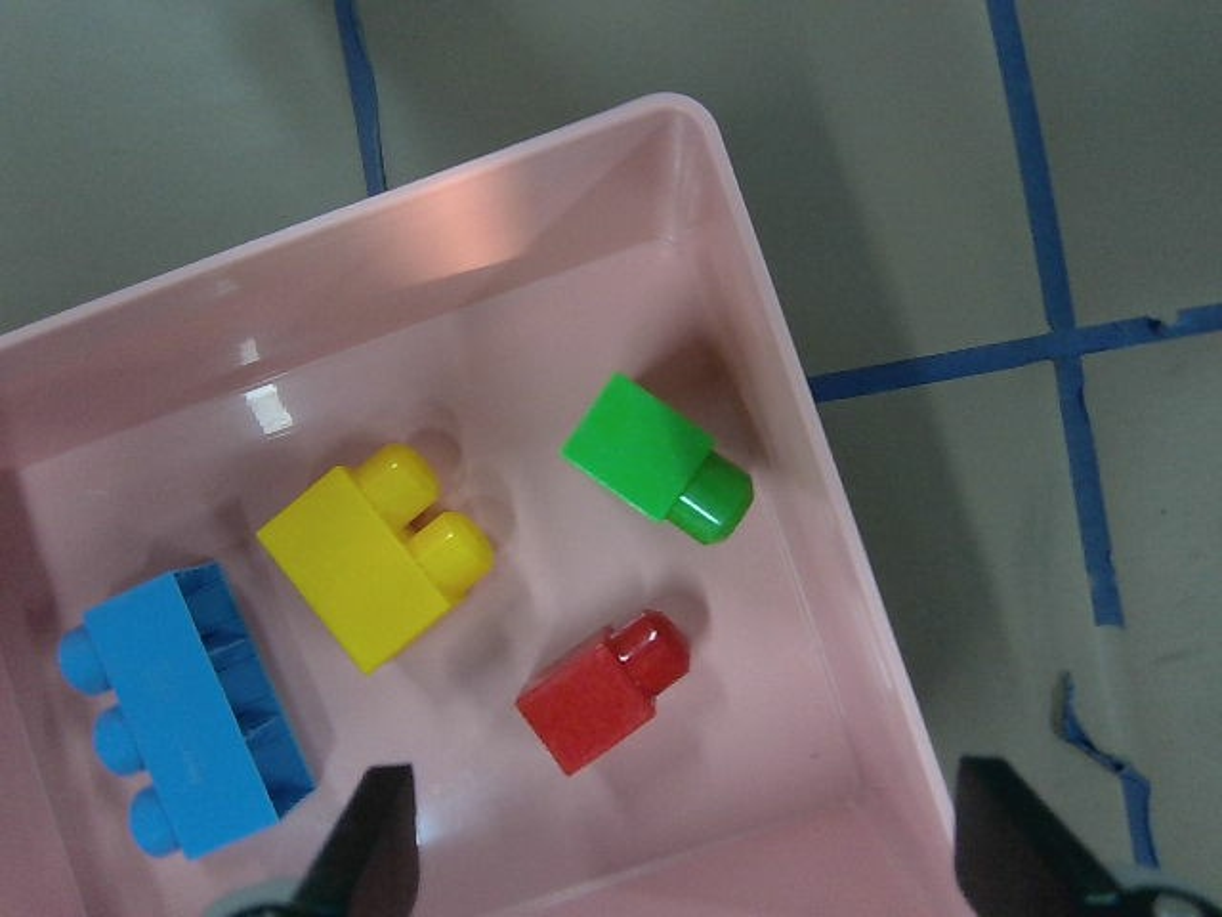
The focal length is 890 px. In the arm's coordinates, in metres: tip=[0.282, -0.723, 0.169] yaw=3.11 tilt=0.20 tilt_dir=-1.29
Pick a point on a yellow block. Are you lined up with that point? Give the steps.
Yellow block: at (379, 581)
Going straight down, the gripper lands at: (678, 659)
Gap right in the picture ≈ -0.100 m
Gap up in the picture ≈ 0.028 m
Picture right, in the arm's axes = (cos(yaw), sin(yaw)) = (cos(3.11), sin(3.11)) = (-1.000, 0.032)
Picture up, in the arm's axes = (-sin(yaw), cos(yaw)) = (-0.032, -1.000)
Move = gap right × picture right + gap up × picture up = -0.100 × (-1.000, 0.032) + 0.028 × (-0.032, -1.000) = (0.099, -0.031) m
Target = tip + move = (0.282, -0.723) + (0.099, -0.031) = (0.381, -0.754) m
Length of the move = √(0.099² + (-0.031)²) = 0.104 m
Lined up (within 0.02 m)? 0.104 ≥ 0.02, so no
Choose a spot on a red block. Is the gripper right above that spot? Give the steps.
Red block: at (592, 698)
Going straight down, the gripper lands at: (678, 659)
Gap right in the picture ≈ -0.029 m
Gap up in the picture ≈ -0.012 m
Picture right, in the arm's axes = (cos(yaw), sin(yaw)) = (cos(3.11), sin(3.11)) = (-1.000, 0.032)
Picture up, in the arm's axes = (-sin(yaw), cos(yaw)) = (-0.032, -1.000)
Move = gap right × picture right + gap up × picture up = -0.029 × (-1.000, 0.032) + (-0.012) × (-0.032, -1.000) = (0.029, 0.011) m
Target = tip + move = (0.282, -0.723) + (0.029, 0.011) = (0.311, -0.712) m
Length of the move = √(0.029² + 0.011²) = 0.031 m
Lined up (within 0.02 m)? 0.031 ≥ 0.02, so no
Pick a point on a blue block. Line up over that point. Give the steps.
Blue block: at (197, 721)
Going straight down, the gripper lands at: (678, 659)
Gap right in the picture ≈ -0.165 m
Gap up in the picture ≈ -0.018 m
Picture right, in the arm's axes = (cos(yaw), sin(yaw)) = (cos(3.11), sin(3.11)) = (-1.000, 0.032)
Picture up, in the arm's axes = (-sin(yaw), cos(yaw)) = (-0.032, -1.000)
Move = gap right × picture right + gap up × picture up = -0.165 × (-1.000, 0.032) + (-0.018) × (-0.032, -1.000) = (0.166, 0.013) m
Target = tip + move = (0.282, -0.723) + (0.166, 0.013) = (0.448, -0.710) m
Length of the move = √(0.166² + 0.013²) = 0.167 m
Lined up to begin with (within 0.02 m)? 0.167 ≥ 0.02, so no
